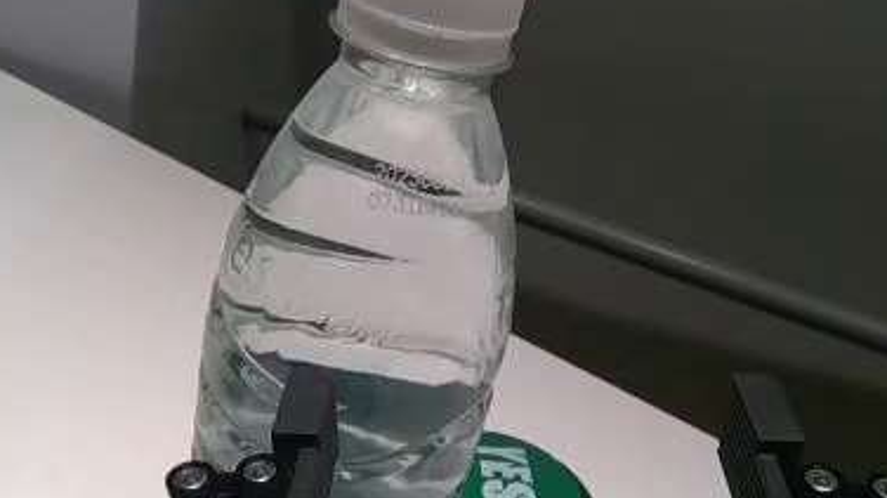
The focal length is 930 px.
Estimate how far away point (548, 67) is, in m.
0.914
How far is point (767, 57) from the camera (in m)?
0.835
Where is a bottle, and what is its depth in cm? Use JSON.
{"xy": [366, 251], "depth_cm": 16.8}
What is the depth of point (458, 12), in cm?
15.8
